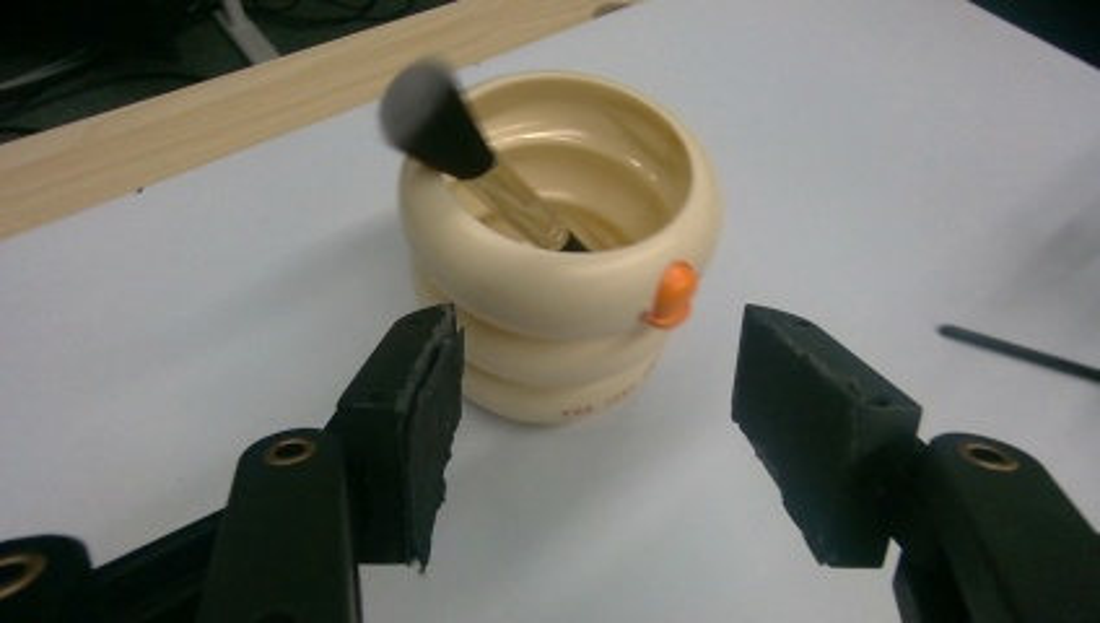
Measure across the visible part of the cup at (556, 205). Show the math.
Physical size ≈ 12.3 cm
Edges: (513, 77), (622, 402)
Size in the image = √((622 - 513)² + (402 - 77)²) = 343 px
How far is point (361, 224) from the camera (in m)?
0.276
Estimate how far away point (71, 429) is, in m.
0.212
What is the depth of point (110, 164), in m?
0.310
